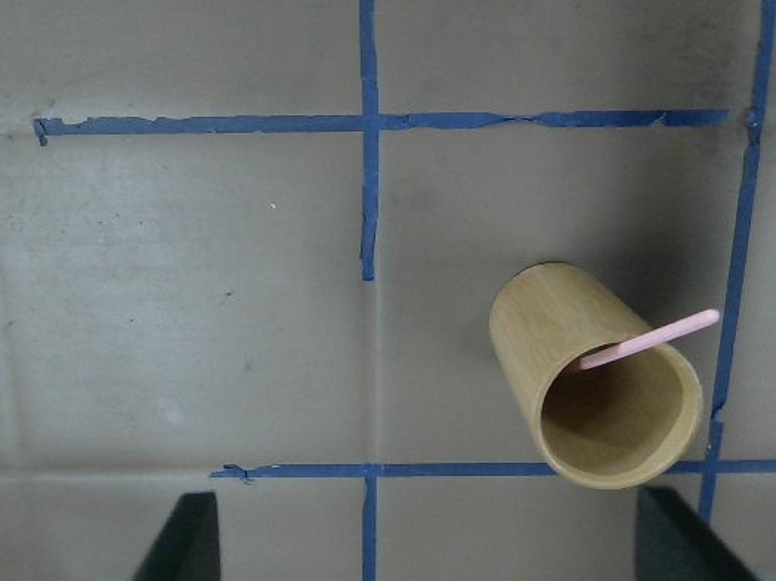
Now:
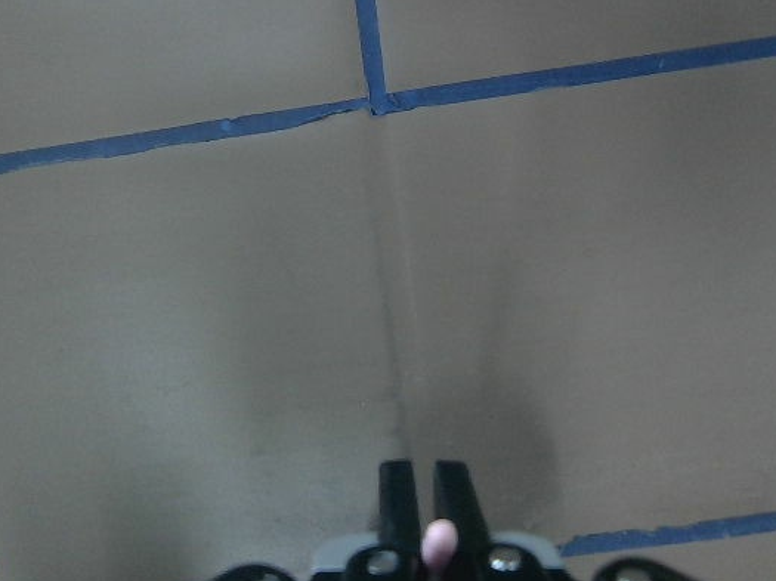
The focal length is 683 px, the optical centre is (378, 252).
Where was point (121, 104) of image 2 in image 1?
out of view
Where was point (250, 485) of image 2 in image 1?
out of view
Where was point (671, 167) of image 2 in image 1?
out of view
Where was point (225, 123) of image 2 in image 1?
out of view
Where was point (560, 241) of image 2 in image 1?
out of view
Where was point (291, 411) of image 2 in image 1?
out of view
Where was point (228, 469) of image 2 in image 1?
out of view
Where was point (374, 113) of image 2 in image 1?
out of view
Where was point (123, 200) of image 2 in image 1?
out of view
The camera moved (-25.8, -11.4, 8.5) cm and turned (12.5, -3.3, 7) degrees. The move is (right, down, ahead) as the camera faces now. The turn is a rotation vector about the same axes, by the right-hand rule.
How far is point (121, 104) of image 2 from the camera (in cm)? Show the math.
Match in image 1: out of view, so can't triangulate
Depth ≈ 35.5 cm
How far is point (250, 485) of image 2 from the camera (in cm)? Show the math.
Match in image 1: out of view, so can't triangulate
Depth ≈ 35.8 cm
